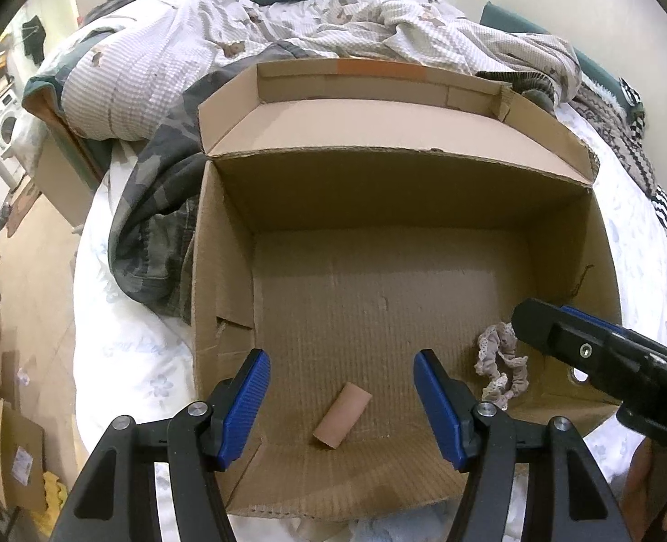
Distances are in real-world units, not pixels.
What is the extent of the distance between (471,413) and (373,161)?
129mm

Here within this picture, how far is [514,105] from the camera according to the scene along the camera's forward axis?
0.231 meters

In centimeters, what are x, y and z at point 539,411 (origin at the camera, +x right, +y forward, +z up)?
(17.5, 16.9, -11.9)

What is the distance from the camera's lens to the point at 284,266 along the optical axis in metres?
0.224

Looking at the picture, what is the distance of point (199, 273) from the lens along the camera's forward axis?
0.385ft

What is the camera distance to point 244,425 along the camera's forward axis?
0.079 metres

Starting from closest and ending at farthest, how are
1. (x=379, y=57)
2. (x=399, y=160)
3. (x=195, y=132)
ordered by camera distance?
(x=399, y=160) < (x=195, y=132) < (x=379, y=57)

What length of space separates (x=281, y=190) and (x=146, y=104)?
276 millimetres

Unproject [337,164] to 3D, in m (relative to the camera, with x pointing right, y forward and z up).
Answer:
(0.002, 0.146, 0.058)

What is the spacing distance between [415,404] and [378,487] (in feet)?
0.301

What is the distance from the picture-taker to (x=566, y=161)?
17.3 cm

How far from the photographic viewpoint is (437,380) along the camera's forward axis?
0.286ft

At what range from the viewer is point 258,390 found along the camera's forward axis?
100 mm

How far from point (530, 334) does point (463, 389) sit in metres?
0.043

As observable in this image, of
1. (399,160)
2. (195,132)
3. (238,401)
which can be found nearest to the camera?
(238,401)

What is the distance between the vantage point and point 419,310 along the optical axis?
0.719 feet

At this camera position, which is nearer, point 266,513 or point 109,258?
point 266,513

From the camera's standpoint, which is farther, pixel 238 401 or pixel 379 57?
pixel 379 57

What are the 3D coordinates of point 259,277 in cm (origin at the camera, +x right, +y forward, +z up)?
(-5.9, 22.0, -0.5)

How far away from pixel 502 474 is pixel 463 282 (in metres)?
0.202

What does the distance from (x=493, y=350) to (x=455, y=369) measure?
0.115 ft

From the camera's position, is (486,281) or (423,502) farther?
(486,281)

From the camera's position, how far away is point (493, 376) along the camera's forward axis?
0.624 feet
